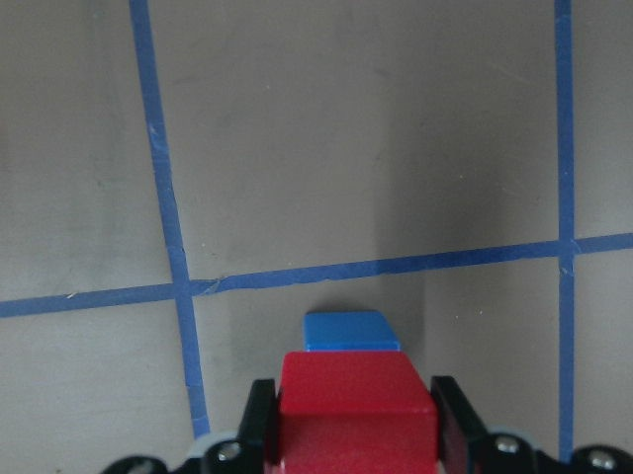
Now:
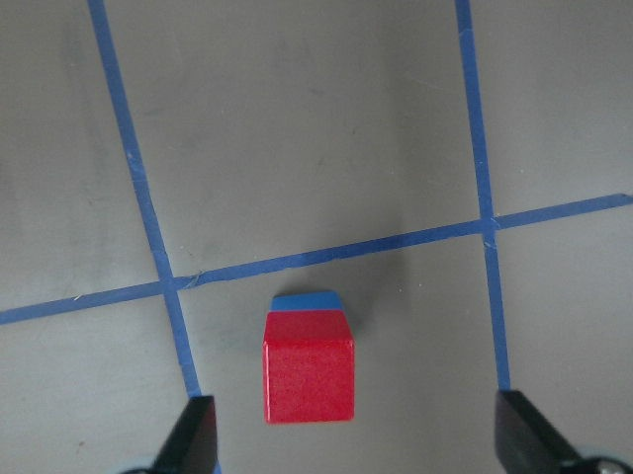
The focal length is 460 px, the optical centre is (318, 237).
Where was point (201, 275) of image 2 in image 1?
[223, 279]
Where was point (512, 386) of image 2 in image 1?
[575, 439]
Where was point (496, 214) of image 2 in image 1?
[577, 236]
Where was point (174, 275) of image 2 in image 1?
[191, 277]
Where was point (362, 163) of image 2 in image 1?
[427, 162]
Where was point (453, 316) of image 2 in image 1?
[516, 353]
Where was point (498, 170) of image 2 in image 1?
[585, 184]
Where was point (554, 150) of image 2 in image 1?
out of view
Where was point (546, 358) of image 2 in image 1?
[617, 411]
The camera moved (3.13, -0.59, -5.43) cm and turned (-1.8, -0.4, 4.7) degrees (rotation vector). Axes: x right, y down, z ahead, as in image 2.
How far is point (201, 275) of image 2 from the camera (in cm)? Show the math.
Same point in image 1: (223, 279)
Lens distortion: small
Corrected for the turn = (223, 279) rotated by (1.8, 0.4, -4.7) degrees = (230, 272)
Parallax in x = 230 - 201 = 29 px
Pixels from centre = 230 - 318 = -88 px
Depth = (focal length * move right - pixels from centre * move ahead) / parallax = (460 * 3.13 - (-88) * (-5.43)) / 29 = (1439.8 - 477.84) / 29 = 961.96 / 29 = 33.2 cm
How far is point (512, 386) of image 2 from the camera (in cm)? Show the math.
Same point in image 1: (575, 439)
Lens distortion: small
Corrected for the turn = (575, 439) rotated by (1.8, 0.4, -4.7) degrees = (591, 401)
Parallax in x = 591 - 512 = 79 px
Pixels from centre = 591 - 318 = 273 px
Depth = (focal length * move right - pixels from centre * move ahead) / parallax = (460 * 3.13 - 273 * (-5.43)) / 79 = (1439.8 - (-1482.39)) / 79 = 2922.19 / 79 = 37.0 cm
